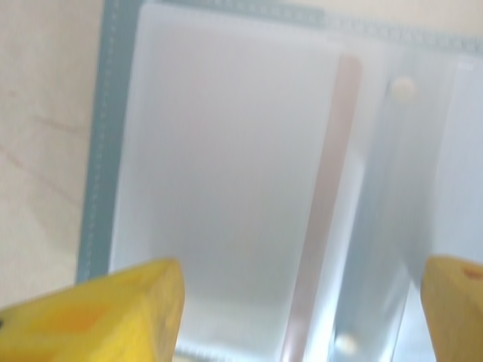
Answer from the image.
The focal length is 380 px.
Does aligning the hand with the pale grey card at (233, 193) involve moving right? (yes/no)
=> No
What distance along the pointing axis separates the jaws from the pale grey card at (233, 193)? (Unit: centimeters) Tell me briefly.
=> Something like 1.9 cm.
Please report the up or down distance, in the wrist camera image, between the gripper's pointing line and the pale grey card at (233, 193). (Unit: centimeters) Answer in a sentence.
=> Go 1.2 cm up.
